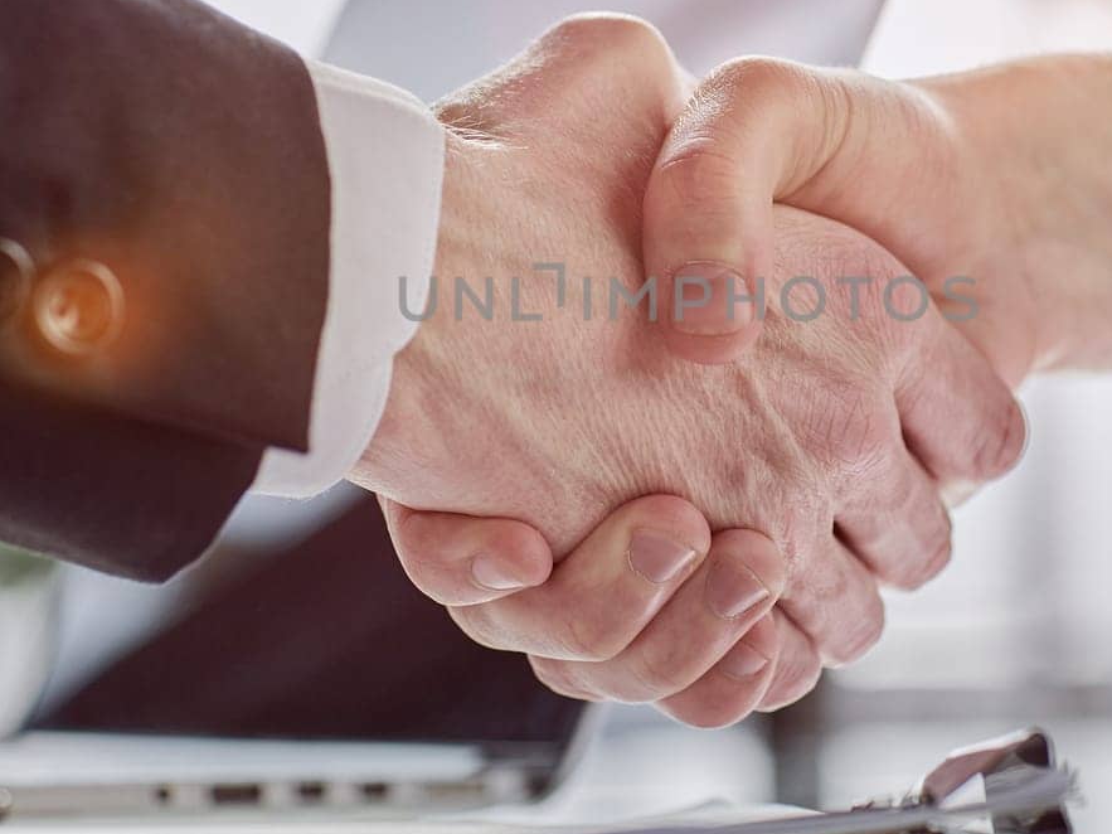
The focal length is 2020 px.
> Is the white shirt cuff at (362,267) more in the foreground than the laptop screen at (431,37)? (Y/N)
Y
> I'd like the distance from the camera to the point at (42,6). Reply in plain English.
It's about 32.4 cm away.
> How far away does the point at (62,483) sit from the point where this was shot? Reply in plain English.
Somewhere near 32.6 cm.
> So how far away from us is the point at (47,91) in this picture? Reply in plain English.
32.0 cm or so.
> camera to the point at (305,292) distance pls
Reply in plain English.
Maybe 34.0 cm.
> Measure the white shirt cuff at (362,267) to the laptop screen at (431,37), straight line. Reply in plain English.
It's about 19.1 cm.
